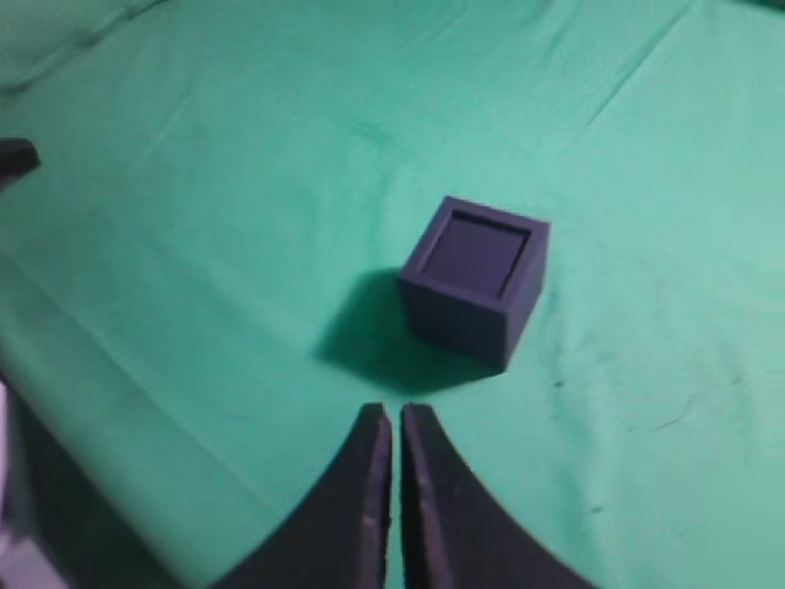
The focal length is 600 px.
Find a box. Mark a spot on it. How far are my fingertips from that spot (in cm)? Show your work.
Where the fingertips would meet: at (389, 398), depth ~ 12.1 cm
Box: at (470, 281), depth ~ 40.5 cm
Forward = object depth - fingertip depth = 40.5 - 12.1 = 28.4 cm
Right of the fingertips ~ 5.2 cm
Down from the fingertips ~ -1.9 cm
Distance = sqrt(forward**2 + right**2 + down**2) = sqrt(28.4**2 + 5.2**2 + (-1.9)**2) = 28.9 cm
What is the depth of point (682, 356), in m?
0.436
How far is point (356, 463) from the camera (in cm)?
9.1
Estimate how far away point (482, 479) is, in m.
0.403
